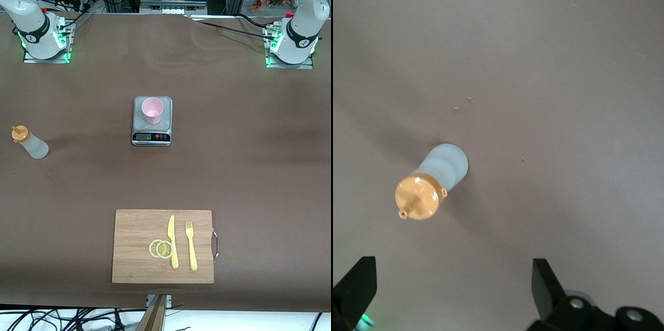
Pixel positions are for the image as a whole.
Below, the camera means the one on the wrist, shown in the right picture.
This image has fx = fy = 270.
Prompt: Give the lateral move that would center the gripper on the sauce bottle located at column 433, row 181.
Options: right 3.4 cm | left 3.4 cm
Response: left 3.4 cm

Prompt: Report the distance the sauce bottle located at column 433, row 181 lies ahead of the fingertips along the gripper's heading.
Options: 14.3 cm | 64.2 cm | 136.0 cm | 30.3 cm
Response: 14.3 cm

